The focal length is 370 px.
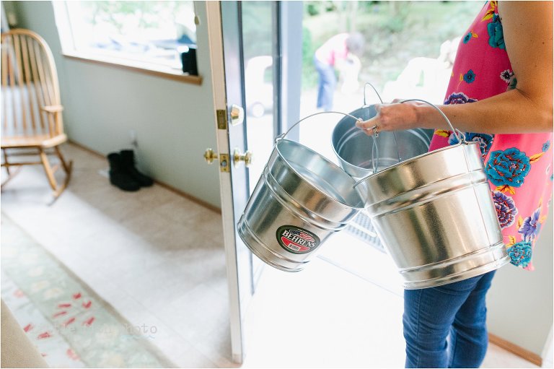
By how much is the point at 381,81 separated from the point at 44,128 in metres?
3.83

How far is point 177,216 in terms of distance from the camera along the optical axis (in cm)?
214

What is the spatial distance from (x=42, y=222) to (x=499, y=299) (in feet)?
7.35

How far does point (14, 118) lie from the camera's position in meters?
2.39

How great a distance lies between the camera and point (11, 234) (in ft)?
6.45

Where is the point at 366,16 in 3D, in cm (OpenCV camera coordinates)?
(107, -201, 446)

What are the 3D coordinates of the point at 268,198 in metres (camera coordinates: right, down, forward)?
(-0.02, 0.03, 0.75)

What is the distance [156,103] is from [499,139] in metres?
1.90

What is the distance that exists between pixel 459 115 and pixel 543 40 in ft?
0.48

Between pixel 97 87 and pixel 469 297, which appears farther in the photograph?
pixel 97 87

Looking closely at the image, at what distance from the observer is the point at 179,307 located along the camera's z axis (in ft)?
4.94

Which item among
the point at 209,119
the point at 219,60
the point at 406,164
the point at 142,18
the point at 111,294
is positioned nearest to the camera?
the point at 406,164

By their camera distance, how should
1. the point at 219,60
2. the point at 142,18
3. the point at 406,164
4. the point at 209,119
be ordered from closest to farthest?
1. the point at 406,164
2. the point at 219,60
3. the point at 209,119
4. the point at 142,18

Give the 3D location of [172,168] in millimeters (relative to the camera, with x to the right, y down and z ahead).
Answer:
(-645, -98, 2305)

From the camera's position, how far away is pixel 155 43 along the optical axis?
7.72 ft

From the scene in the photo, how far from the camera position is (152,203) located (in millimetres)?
2262

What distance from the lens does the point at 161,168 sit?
2387mm

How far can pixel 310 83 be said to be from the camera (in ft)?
16.1

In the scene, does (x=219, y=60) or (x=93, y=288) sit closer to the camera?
(x=219, y=60)

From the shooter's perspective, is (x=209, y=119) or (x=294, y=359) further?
(x=209, y=119)

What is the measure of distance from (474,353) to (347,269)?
0.79 m

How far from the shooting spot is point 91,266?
1.74 metres

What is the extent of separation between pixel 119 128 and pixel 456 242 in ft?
8.03
